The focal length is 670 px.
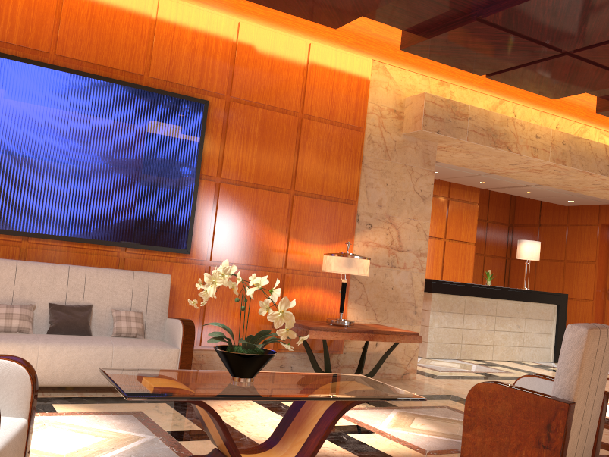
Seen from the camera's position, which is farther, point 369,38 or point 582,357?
point 369,38

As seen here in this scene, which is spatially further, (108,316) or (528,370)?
(528,370)

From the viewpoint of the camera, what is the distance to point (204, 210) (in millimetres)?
6382

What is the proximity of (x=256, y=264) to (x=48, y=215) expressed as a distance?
197 cm

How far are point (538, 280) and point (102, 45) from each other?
38.9 ft

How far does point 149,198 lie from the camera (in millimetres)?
6076

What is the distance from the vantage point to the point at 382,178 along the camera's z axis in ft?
24.3

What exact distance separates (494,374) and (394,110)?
3.77 metres

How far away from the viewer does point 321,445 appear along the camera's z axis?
3.41 meters

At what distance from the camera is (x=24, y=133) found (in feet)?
18.3

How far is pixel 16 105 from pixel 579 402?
4721 millimetres

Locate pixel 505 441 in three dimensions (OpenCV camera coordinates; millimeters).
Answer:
(1057, 1120, 3520)

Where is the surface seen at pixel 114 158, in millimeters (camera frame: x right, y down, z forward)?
(-1652, -617, 5934)

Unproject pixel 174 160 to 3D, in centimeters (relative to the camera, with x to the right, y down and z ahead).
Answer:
(-119, -63, 619)

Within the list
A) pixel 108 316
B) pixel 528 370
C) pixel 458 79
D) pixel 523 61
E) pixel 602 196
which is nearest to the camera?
pixel 108 316

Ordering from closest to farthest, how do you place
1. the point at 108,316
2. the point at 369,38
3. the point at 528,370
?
the point at 108,316
the point at 369,38
the point at 528,370

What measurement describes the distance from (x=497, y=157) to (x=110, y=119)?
472cm

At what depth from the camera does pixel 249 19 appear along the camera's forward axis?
21.8 feet

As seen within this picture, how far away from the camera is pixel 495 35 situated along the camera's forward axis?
5725mm

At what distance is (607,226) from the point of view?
13860 millimetres

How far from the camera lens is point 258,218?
6648 mm

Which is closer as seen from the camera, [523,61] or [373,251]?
[523,61]

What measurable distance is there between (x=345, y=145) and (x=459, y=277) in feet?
21.8
